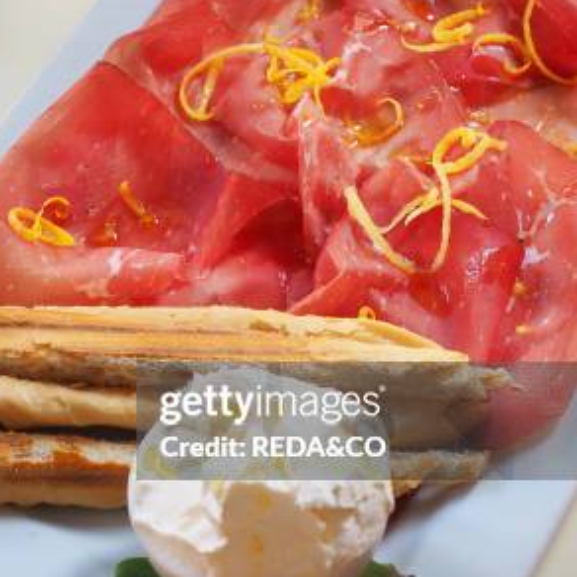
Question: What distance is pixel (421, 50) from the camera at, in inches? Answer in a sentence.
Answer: That's 29.1 inches.

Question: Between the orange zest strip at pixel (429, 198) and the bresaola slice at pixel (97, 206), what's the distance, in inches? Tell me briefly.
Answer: Roughly 3.7 inches in a straight line.

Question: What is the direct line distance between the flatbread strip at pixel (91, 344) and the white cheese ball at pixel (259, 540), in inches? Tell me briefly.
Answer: Roughly 3.1 inches in a straight line.

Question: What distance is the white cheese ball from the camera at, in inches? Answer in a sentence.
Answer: It's roughly 24.3 inches from the lens.

